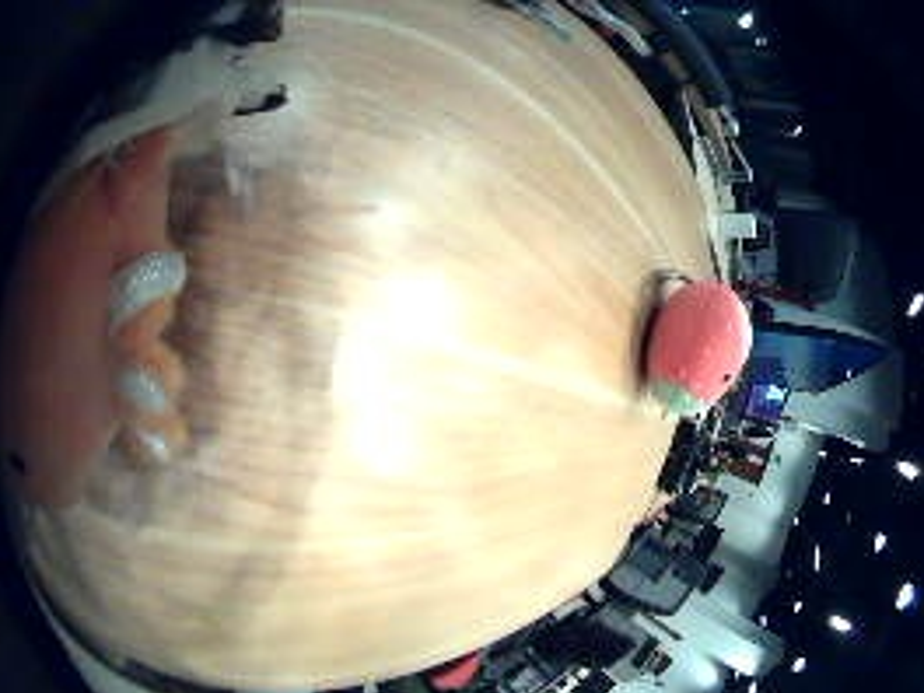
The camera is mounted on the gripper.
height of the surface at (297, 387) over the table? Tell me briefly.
The surface at (297, 387) is 0 cm above the table.
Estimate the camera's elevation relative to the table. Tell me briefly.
The camera is 11 cm above the table.
